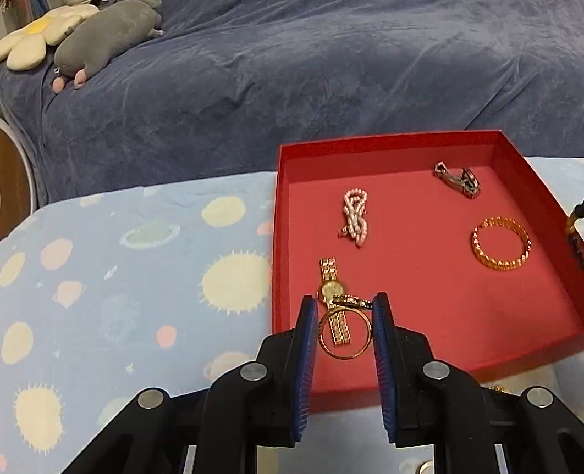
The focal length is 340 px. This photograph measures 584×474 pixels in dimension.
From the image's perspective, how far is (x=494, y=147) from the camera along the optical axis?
317mm

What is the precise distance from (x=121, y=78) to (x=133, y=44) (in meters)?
0.264

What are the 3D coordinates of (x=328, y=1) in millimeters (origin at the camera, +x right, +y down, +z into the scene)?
(87, -739, 886)

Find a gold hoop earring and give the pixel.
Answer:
(425, 473)

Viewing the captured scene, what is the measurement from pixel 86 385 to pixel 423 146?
39.5 cm

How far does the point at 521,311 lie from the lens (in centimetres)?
21.9

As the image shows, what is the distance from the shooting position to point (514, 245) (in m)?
0.261

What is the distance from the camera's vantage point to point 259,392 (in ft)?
0.235

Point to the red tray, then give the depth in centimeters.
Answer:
(536, 179), 25.0 centimeters

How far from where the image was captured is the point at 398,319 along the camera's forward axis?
0.785 ft

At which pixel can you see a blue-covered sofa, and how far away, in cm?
(345,31), 73.5 cm

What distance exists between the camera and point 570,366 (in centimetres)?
17.8

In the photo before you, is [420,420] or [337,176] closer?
[420,420]

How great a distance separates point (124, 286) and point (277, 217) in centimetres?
16.8

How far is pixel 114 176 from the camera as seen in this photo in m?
0.903

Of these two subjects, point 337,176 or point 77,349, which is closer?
point 77,349

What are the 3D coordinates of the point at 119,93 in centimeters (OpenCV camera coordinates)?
(-48.1, -37.3, 77.6)

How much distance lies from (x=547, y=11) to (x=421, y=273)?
3.959 feet

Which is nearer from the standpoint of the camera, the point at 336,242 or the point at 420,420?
the point at 420,420

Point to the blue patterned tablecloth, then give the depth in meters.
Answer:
(126, 292), 0.296 meters

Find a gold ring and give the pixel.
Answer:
(345,332)

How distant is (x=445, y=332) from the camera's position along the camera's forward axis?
0.224 metres
